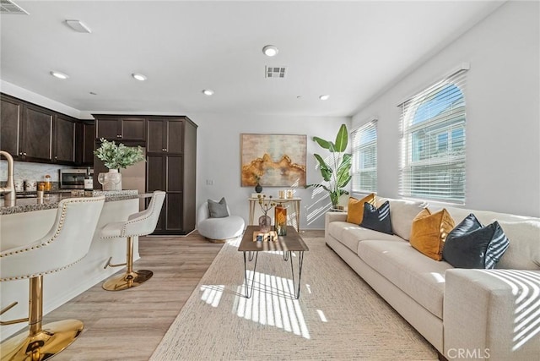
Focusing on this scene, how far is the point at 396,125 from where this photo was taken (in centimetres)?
347

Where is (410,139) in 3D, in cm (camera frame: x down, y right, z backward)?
(-61, 206, -318)

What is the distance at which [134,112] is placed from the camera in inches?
194

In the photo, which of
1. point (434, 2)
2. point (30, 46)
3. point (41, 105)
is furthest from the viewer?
point (41, 105)

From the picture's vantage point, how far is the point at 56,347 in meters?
1.46

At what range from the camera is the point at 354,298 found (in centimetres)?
210

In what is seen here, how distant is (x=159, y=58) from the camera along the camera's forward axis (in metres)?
2.79

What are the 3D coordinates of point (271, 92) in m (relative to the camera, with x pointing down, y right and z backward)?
(-1.55, 0.02, -3.84)

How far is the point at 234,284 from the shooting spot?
2.40 meters

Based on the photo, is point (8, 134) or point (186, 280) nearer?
point (186, 280)

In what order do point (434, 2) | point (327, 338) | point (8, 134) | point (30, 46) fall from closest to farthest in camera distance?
1. point (327, 338)
2. point (434, 2)
3. point (30, 46)
4. point (8, 134)

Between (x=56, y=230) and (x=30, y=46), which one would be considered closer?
(x=56, y=230)

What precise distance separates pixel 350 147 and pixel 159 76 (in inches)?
164

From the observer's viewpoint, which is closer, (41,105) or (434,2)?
(434,2)

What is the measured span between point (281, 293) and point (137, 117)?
14.0 ft

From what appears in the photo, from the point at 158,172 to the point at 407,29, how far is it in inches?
176

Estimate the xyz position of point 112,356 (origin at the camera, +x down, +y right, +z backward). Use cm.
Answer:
(115, -103, -142)

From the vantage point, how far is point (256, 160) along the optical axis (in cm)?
508

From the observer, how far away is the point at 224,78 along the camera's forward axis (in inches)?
131

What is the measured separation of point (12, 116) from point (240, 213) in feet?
13.7

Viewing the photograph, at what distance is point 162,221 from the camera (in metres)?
4.40

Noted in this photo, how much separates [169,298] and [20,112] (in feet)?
13.4

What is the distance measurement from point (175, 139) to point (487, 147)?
4642 millimetres
